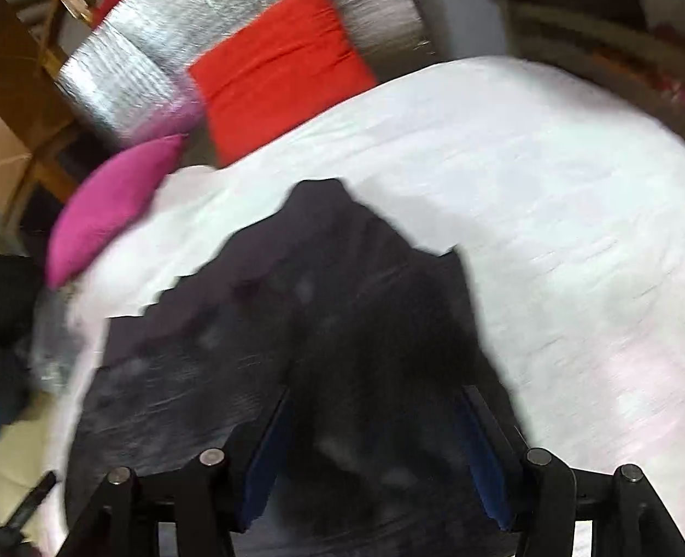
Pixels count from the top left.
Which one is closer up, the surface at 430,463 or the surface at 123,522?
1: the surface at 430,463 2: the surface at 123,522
2
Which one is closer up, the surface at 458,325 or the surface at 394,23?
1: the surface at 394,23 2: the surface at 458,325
2
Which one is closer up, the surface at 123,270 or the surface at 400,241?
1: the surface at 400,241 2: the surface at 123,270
1
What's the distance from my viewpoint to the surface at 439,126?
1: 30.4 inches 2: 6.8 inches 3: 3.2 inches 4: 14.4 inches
4
